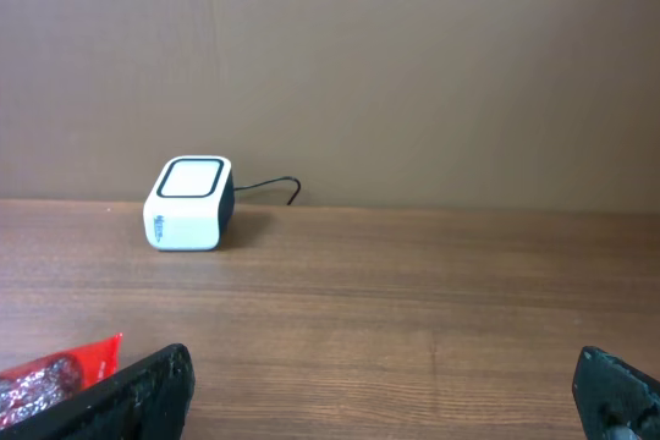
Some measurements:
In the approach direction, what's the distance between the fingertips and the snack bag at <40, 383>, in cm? ~11.6 centimetres
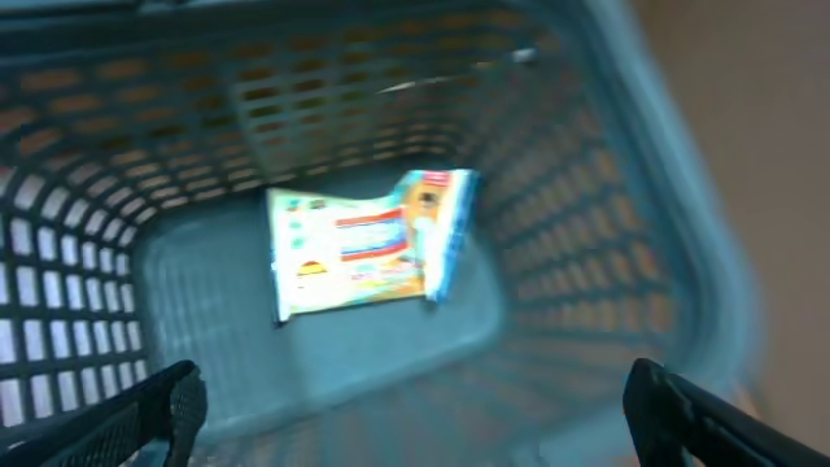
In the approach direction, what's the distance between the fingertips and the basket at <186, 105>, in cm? ~22.3 centimetres
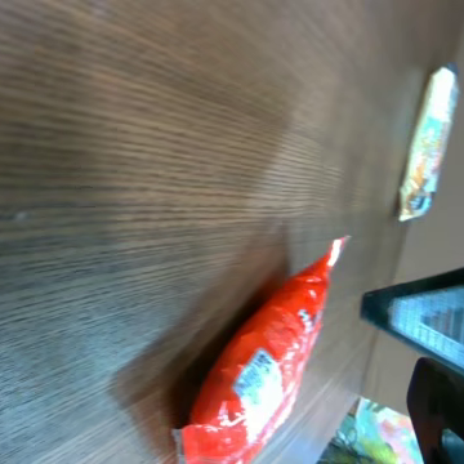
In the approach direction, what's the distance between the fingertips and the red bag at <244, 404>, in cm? ~7.2 centimetres
